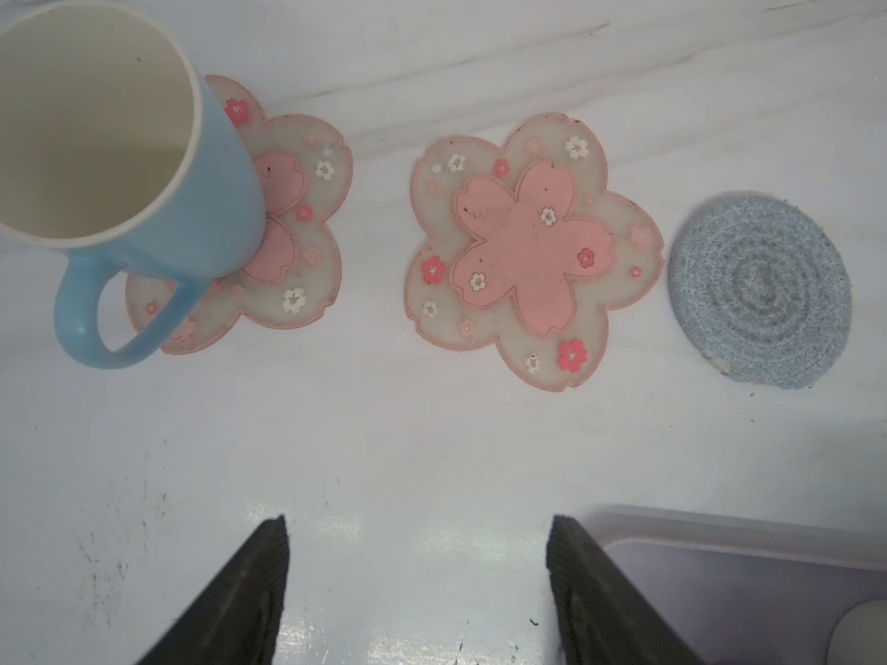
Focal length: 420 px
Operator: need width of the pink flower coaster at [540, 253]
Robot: About 0.149 m
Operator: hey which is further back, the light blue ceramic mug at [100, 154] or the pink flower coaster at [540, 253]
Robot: The pink flower coaster
